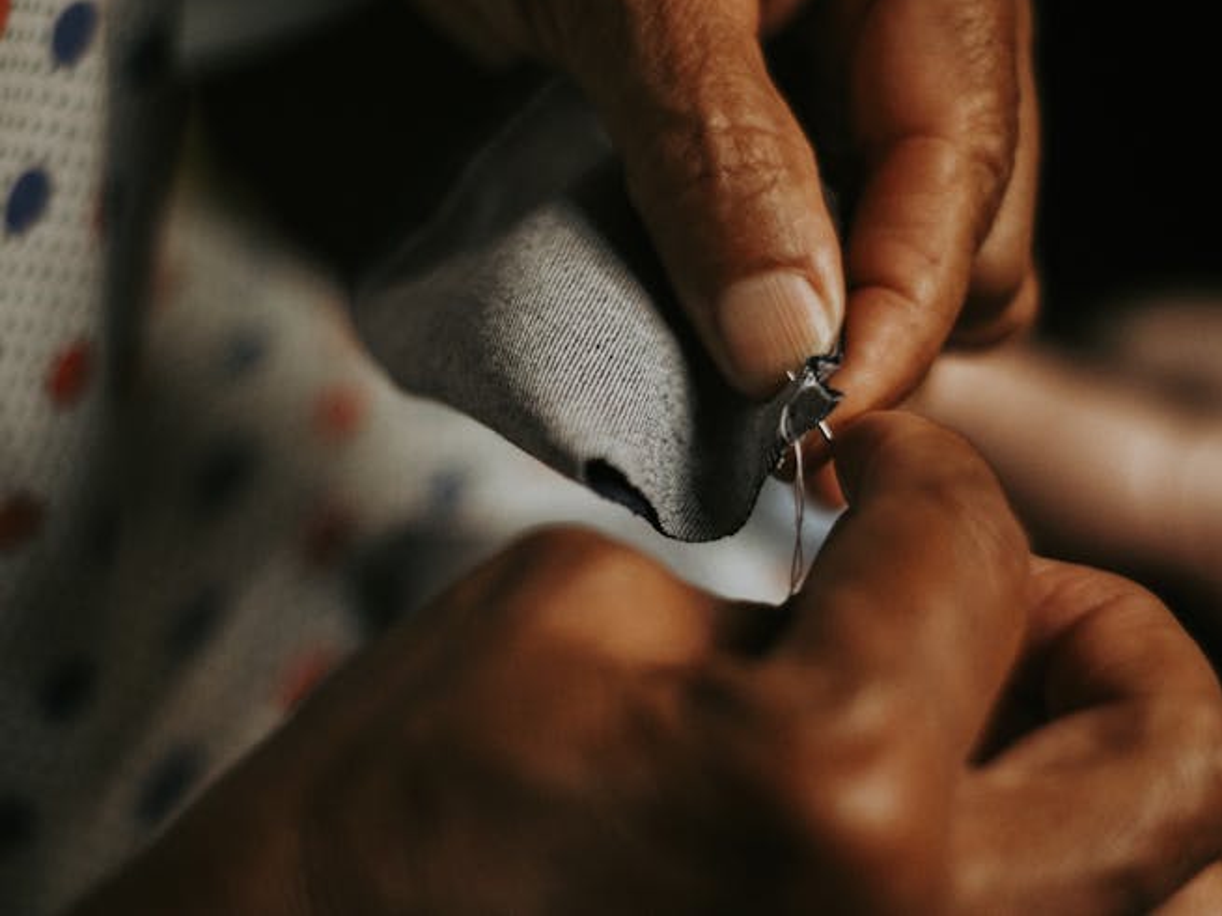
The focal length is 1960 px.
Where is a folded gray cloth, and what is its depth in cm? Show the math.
Position in the image: (575, 333)
Opposite edges: (448, 202), (750, 504)
Span in the image = sqrt((750 - 448)^2 + (504 - 202)^2) = 427 px
Physical span: about 5.1 cm
Depth = focal length * physical span / span in the image = 1960 * 5.1 / 427 = 23.4 cm
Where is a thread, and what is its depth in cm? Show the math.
Position in the image: (797, 504)
Opposite edges: (786, 407), (799, 590)
Span in the image = sqrt((799 - 786)^2 + (590 - 407)^2) = 183 px
Physical span: about 2.3 cm
Depth = focal length * physical span / span in the image = 1960 * 2.3 / 183 = 24.6 cm
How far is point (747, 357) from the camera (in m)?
0.226
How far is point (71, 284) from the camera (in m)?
0.251
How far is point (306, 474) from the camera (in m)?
0.295
